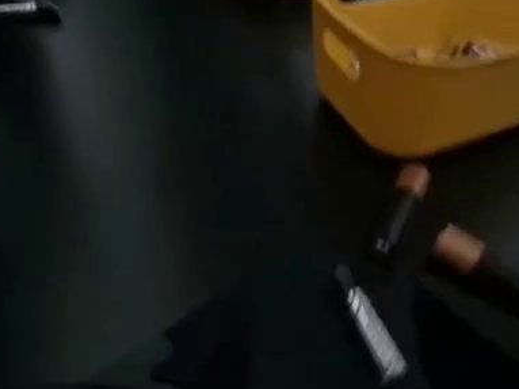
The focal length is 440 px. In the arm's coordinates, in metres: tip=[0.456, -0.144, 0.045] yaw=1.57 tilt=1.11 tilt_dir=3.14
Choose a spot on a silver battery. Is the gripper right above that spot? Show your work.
Silver battery: pixel (371, 330)
Where the gripper would land: (317, 380)
Offset right in the image: about 0.019 m
Offset up in the image: about 0.015 m
Image right, in the arm's axes = (cos(yaw), sin(yaw)) = (cos(1.57), sin(1.57)) = (0.001, 1.000)
Image up, in the arm's axes = (-sin(yaw), cos(yaw)) = (-1.000, 0.001)
Move = offset right * image right + offset up * image up = 0.019 * (0.001, 1.000) + 0.015 * (-1.000, 0.001) = (-0.015, 0.019) m
New position = tip + move = (0.456, -0.144) + (-0.015, 0.019) = (0.441, -0.125) m
Length of the move = sqrt((-0.015)^2 + 0.019^2) = 0.024 m
Lined up (within 0.02 m)? 0.024 >= 0.02, so no
